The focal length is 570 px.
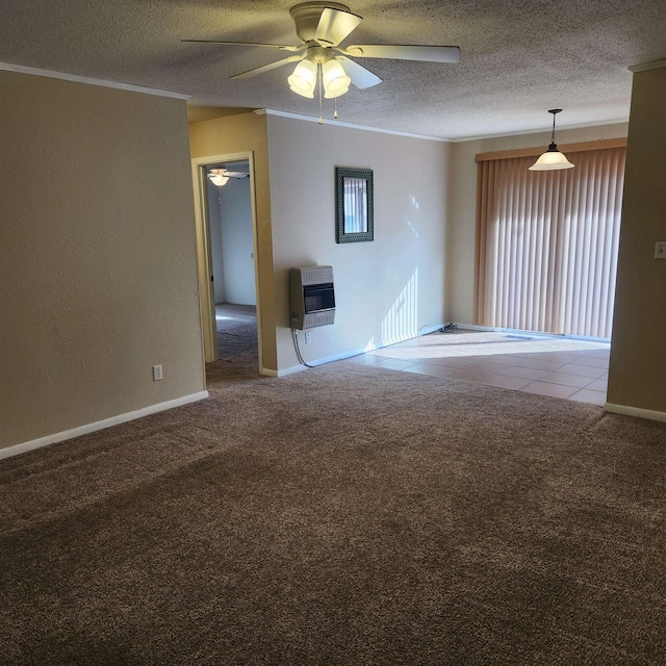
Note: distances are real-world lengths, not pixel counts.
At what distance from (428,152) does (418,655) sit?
585cm

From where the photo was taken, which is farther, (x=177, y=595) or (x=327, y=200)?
(x=327, y=200)

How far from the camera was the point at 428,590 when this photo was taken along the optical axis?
85.1 inches

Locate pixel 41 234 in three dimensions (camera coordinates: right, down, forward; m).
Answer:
(-1.78, -0.60, 3.50)

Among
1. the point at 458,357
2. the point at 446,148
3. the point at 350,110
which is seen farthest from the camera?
the point at 446,148

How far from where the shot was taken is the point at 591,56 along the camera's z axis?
3361 mm

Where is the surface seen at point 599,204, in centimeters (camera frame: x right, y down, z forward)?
(281, -135, 604)

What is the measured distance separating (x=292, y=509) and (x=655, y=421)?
2.66 m

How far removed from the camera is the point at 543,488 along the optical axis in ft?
9.70

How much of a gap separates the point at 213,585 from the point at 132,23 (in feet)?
8.24

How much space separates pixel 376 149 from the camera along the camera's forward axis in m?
5.93

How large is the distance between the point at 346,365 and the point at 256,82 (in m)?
2.71

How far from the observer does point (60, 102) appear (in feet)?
11.6

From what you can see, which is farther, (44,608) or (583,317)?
(583,317)

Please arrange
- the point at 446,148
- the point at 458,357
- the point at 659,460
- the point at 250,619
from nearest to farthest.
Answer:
the point at 250,619 < the point at 659,460 < the point at 458,357 < the point at 446,148

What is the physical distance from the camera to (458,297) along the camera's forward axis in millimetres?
7414

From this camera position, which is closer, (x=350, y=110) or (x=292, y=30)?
(x=292, y=30)

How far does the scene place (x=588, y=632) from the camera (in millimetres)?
1929

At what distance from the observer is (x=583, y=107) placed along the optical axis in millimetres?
5055

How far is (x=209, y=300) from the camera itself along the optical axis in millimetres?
5801

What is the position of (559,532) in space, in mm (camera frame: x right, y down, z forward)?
(1006, 886, 2549)

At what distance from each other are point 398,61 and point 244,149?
2.02 m

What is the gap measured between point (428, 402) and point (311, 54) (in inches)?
104
